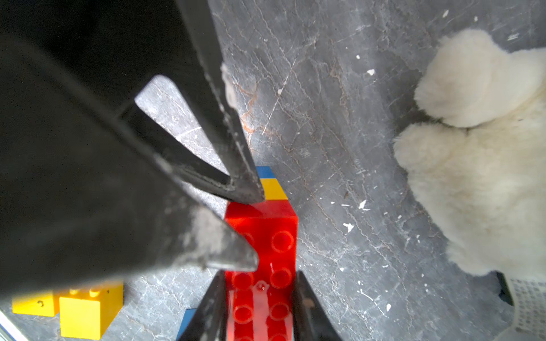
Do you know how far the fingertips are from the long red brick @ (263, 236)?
Something like 3.2 cm.
